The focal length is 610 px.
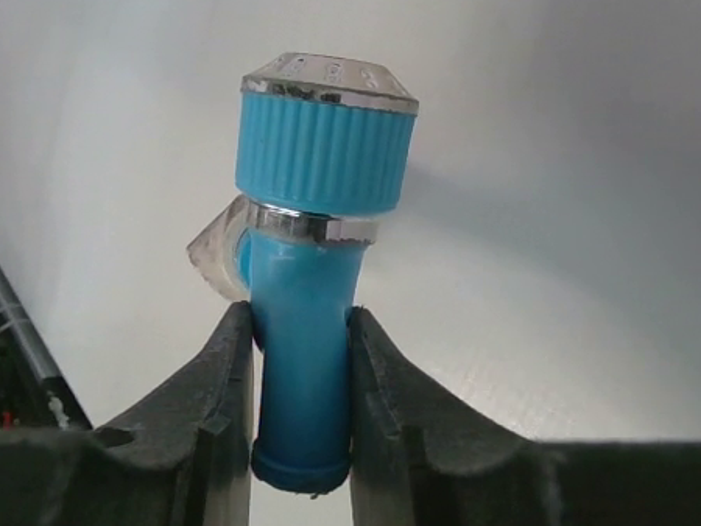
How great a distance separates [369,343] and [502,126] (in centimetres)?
10.0

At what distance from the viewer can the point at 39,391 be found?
0.432 metres

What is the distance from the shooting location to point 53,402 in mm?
420

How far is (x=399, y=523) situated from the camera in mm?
65

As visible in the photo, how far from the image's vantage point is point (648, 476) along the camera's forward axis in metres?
0.035

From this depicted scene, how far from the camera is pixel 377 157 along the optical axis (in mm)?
119

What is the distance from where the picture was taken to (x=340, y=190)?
118 mm

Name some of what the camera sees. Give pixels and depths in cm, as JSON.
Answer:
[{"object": "faucet", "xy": [309, 298], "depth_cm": 12.3}]

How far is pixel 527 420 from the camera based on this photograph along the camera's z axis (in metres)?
0.179

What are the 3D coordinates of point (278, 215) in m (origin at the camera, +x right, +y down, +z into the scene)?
(-0.015, -0.010, 0.122)

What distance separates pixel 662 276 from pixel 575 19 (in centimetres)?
7.4

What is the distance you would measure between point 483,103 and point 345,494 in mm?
148

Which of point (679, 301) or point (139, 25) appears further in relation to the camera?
point (139, 25)

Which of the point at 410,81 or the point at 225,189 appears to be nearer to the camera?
the point at 410,81

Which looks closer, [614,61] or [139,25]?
[614,61]

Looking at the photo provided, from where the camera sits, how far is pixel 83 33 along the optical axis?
0.414 metres

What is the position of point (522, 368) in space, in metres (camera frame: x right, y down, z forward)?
(0.050, 0.030, 0.181)

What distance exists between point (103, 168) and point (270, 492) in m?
0.237
